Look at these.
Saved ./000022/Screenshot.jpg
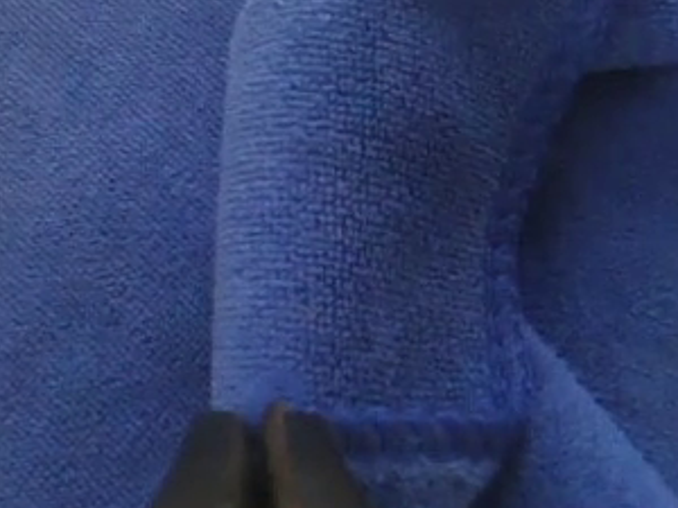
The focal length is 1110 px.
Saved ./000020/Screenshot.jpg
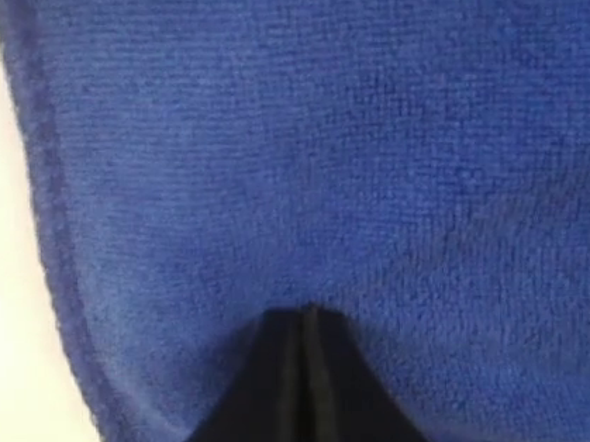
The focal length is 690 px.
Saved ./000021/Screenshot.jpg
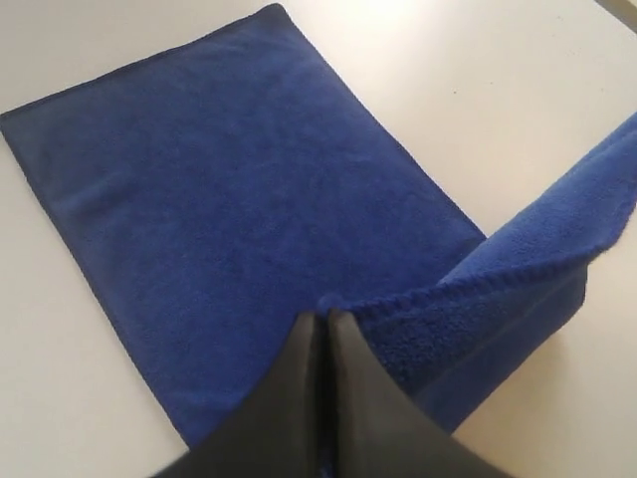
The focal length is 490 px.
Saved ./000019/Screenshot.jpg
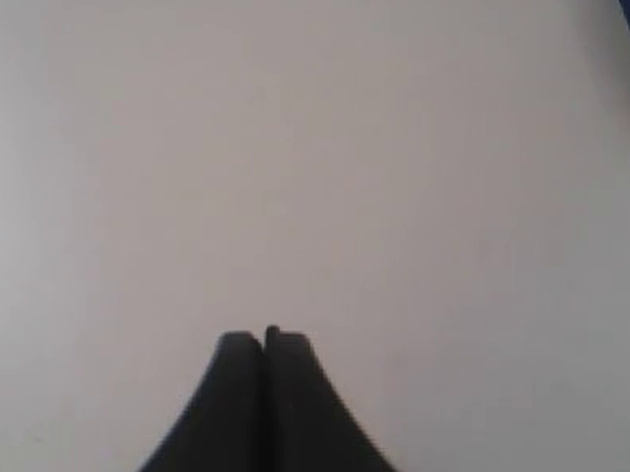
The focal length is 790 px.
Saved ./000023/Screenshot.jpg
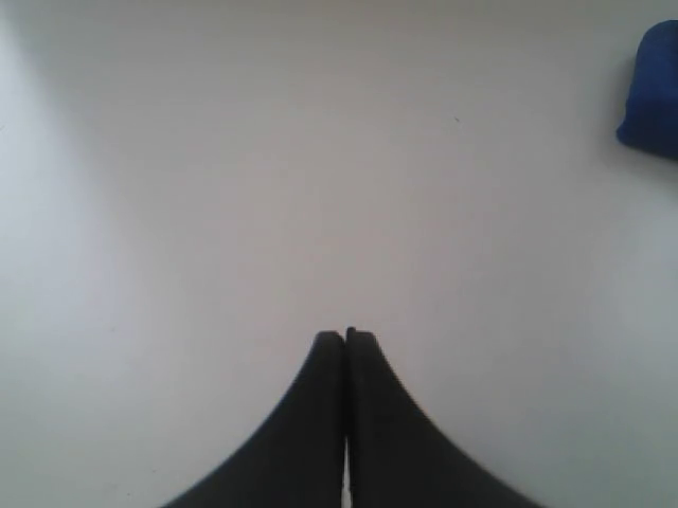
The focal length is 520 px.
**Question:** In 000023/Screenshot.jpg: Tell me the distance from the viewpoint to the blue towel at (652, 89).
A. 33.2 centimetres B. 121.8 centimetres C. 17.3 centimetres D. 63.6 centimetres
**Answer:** A.

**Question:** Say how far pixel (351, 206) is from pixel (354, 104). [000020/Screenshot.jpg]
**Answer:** 1.7 centimetres

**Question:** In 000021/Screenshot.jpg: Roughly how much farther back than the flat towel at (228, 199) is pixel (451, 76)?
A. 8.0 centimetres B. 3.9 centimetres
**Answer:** A.

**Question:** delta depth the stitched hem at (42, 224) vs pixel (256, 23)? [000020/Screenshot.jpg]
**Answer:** 2.0 centimetres

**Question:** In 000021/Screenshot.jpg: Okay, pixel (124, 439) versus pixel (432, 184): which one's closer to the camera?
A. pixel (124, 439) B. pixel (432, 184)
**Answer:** A.

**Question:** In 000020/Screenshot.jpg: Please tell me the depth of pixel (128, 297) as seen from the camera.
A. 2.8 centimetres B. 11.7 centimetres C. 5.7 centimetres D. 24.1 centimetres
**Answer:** B.

